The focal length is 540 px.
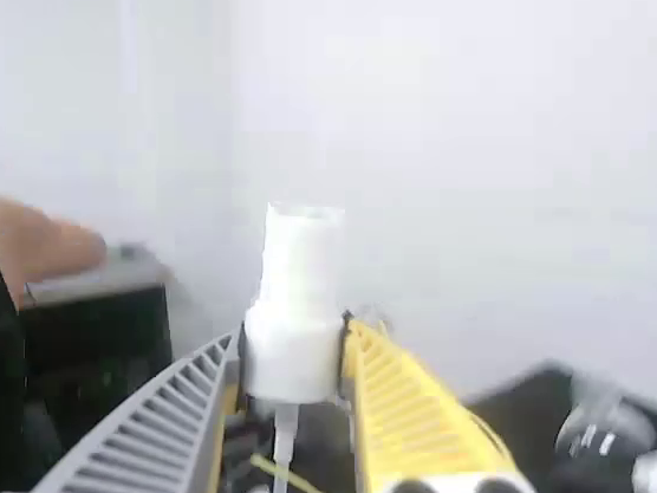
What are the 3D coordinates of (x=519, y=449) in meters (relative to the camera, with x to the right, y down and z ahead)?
(0.243, 0.259, 0.700)

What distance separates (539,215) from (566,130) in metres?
0.124

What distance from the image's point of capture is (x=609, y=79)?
0.655 m

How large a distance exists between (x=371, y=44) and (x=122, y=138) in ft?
2.599

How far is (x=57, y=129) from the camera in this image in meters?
1.389

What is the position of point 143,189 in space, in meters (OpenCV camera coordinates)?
(-0.505, -0.155, 1.456)

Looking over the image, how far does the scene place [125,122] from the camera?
4.617 ft

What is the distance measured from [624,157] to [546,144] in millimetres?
101

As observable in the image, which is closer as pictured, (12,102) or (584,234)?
(584,234)

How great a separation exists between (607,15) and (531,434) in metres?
0.534

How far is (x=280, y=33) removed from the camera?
111.7 centimetres

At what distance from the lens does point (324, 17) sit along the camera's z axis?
1.007m

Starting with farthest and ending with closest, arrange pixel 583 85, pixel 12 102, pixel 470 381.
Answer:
1. pixel 12 102
2. pixel 470 381
3. pixel 583 85

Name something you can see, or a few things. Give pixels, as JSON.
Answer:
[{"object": "thin dip tube", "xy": [281, 459]}]

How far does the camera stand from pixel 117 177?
144.7 centimetres

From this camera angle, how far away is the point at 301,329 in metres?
0.130

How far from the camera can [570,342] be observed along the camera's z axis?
31.08 inches

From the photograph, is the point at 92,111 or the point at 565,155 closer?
the point at 565,155
